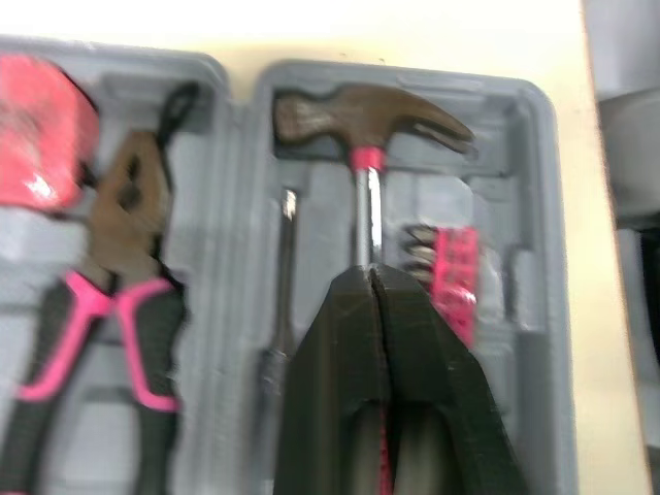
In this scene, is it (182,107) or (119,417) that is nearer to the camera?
(119,417)

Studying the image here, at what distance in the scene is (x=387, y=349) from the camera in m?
0.064

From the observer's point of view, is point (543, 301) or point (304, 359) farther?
point (543, 301)

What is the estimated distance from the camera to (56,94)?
144mm

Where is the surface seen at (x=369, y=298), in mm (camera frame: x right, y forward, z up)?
(7, 75, -9)

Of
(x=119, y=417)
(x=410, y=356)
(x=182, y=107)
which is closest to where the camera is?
(x=410, y=356)

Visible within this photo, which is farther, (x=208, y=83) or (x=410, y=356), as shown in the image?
(x=208, y=83)

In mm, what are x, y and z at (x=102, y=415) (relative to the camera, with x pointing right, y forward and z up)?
(-77, 133, -56)

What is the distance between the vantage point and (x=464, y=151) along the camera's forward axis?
16.4 cm

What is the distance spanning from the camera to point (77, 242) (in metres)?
0.142

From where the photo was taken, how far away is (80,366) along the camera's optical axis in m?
0.136

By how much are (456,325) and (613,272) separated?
3.12 inches

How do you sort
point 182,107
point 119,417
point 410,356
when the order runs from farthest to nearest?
1. point 182,107
2. point 119,417
3. point 410,356

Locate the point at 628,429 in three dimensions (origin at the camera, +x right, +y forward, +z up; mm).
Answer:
(115, 156, -71)

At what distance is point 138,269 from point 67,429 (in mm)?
57

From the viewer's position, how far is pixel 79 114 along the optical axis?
146 mm

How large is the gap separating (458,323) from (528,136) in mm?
83

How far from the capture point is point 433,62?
18.4cm

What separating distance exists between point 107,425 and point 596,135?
0.230 meters

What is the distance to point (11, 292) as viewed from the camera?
139 millimetres

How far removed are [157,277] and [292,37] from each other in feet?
0.398

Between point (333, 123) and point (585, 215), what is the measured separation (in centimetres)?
11.5

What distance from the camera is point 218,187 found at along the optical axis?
0.479 ft
